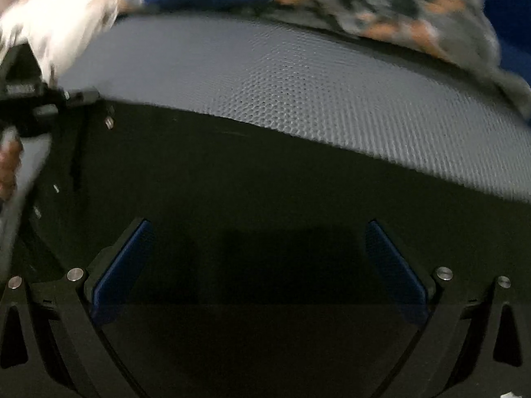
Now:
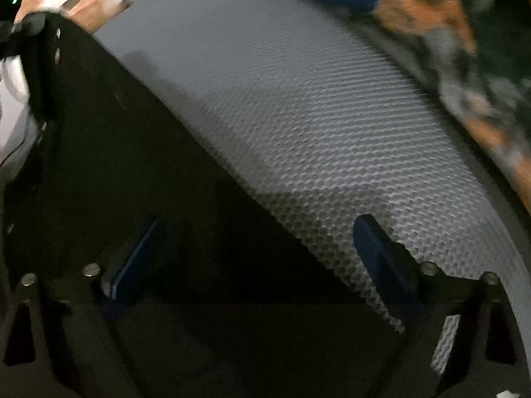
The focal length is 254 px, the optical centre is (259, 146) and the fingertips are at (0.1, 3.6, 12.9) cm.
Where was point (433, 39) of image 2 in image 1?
out of view
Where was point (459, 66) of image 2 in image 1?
[344, 2]
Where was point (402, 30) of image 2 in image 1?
out of view
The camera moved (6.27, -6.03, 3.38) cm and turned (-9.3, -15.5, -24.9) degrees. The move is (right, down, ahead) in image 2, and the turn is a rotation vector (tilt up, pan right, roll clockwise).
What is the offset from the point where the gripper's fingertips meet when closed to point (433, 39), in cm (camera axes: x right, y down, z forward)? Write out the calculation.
Match in image 1: out of view, so can't triangulate
Depth ≈ 12.5 cm
Right of the camera ≈ 11.3 cm
Down from the camera ≈ -6.9 cm
From the fingertips = (right, down, depth) − fingertips = (11.3, -6.9, 12.5) − (0.1, 3.6, 12.9) = (11.2, -10.5, -0.4) cm
Would the fingertips close on that exact spot? no
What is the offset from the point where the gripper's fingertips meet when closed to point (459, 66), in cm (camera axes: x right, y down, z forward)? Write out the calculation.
Match in image 1: (344, 2)
Lens distortion: too large to triangulate
Depth ≈ 11.6 cm
Right of the camera ≈ 12.6 cm
Down from the camera ≈ -5.0 cm
From the fingertips = (right, down, depth) − fingertips = (12.6, -5.0, 11.6) − (0.1, 3.6, 12.9) = (12.5, -8.6, -1.3) cm
Would the fingertips close on that exact spot? no
